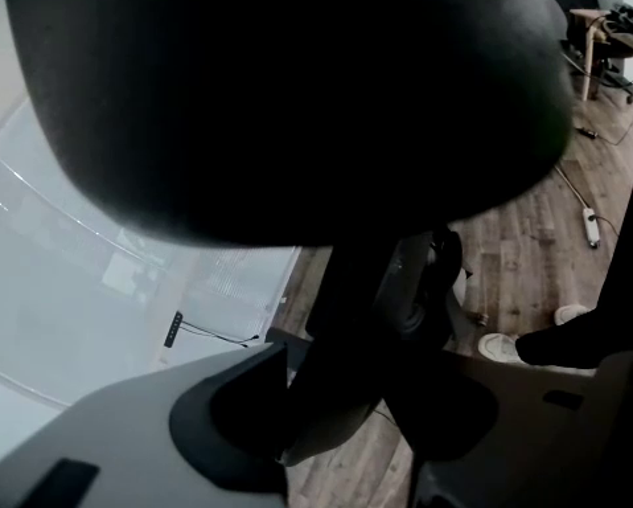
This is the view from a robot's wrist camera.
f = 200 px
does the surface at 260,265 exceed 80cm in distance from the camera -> Yes
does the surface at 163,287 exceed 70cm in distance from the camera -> Yes
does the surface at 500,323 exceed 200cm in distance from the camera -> No
